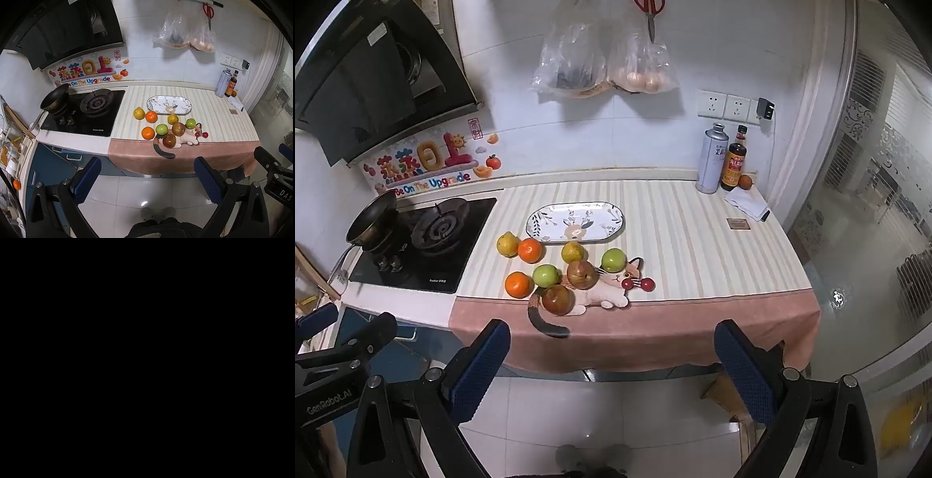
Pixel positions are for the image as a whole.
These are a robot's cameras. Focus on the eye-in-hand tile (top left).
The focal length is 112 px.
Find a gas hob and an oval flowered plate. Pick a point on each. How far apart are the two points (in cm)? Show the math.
Gas hob: pixel (85, 111), depth ≈ 63.9 cm
Oval flowered plate: pixel (169, 106), depth ≈ 67.8 cm
Gap in the image plane ≈ 52.8 cm
Depth gap = 67.8 - 63.9 = 3.9 cm
Total distance = sqrt(gap in the image plane^2 + depth gap^2) = sqrt(52.8^2 + 3.9^2) = 52.9 cm
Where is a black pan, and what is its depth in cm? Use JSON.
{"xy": [54, 96], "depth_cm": 73.3}
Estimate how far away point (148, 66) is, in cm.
70.9
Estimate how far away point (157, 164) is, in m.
0.538
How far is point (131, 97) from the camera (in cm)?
75.8
